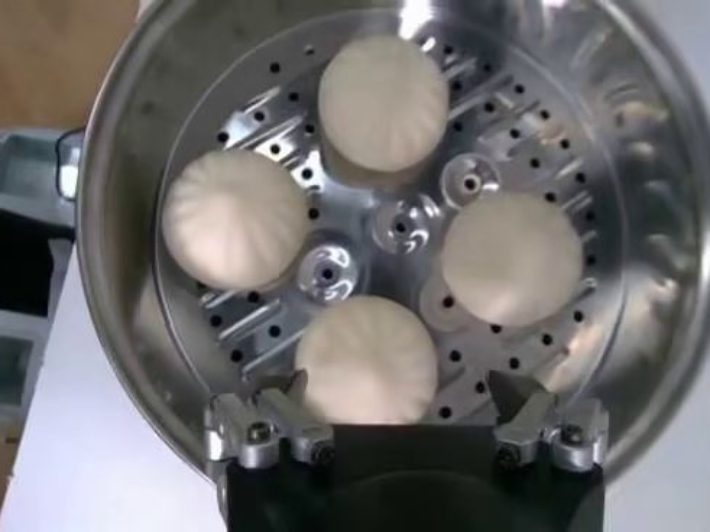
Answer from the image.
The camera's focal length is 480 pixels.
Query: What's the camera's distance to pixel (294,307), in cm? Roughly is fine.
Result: 27 cm
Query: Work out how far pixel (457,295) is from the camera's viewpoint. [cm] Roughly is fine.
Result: 27 cm
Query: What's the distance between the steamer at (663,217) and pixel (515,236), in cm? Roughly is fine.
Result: 7 cm
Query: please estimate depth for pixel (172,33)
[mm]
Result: 231 mm
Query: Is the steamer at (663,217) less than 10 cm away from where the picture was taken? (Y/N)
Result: N
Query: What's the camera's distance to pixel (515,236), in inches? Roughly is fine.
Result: 10 in
